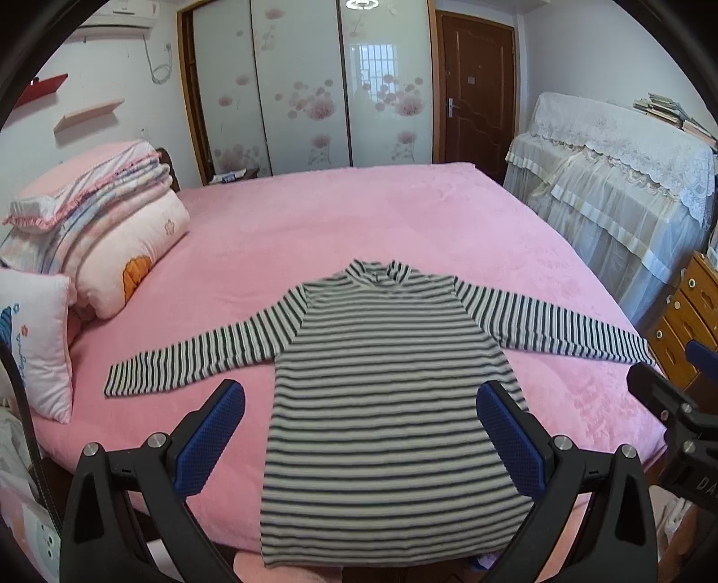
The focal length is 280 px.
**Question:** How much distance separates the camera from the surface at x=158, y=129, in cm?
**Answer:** 135.8cm.

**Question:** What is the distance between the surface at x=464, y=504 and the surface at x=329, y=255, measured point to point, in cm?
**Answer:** 67.5cm.

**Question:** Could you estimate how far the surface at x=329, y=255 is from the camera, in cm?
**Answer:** 77.1cm.

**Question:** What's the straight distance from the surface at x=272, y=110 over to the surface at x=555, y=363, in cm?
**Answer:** 245.1cm.

